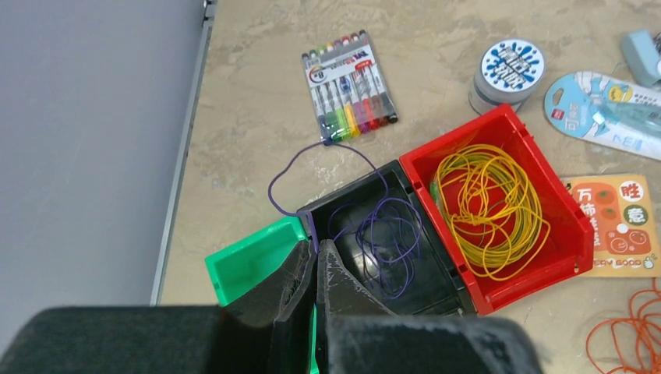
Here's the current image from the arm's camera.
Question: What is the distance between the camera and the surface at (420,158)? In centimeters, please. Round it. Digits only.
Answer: 34

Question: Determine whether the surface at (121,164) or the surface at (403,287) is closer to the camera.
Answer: surface at (403,287)

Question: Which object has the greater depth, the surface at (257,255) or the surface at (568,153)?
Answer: surface at (257,255)

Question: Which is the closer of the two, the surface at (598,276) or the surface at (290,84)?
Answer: surface at (598,276)

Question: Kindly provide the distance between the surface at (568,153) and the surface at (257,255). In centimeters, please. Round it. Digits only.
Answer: 40

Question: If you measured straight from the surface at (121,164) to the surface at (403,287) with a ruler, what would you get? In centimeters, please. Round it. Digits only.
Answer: 40

